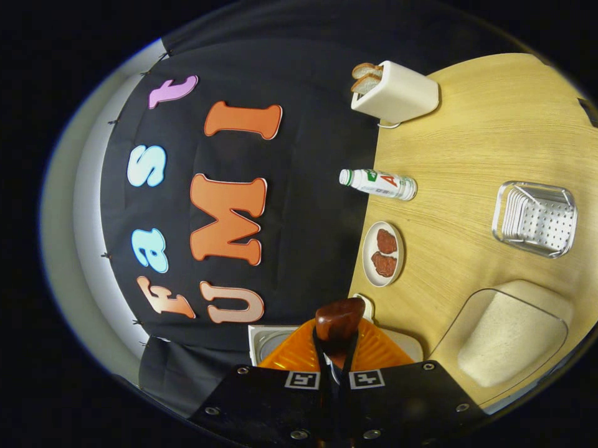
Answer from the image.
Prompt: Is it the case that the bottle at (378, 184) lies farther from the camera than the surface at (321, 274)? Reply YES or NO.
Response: NO

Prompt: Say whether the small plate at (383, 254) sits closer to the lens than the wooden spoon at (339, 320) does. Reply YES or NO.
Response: NO

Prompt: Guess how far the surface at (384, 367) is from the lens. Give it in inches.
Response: 2.7 in

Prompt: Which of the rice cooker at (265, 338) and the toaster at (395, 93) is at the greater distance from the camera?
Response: the rice cooker

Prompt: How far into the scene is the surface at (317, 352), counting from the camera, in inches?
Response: 3.5 in

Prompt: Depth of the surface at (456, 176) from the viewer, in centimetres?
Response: 28.5 cm

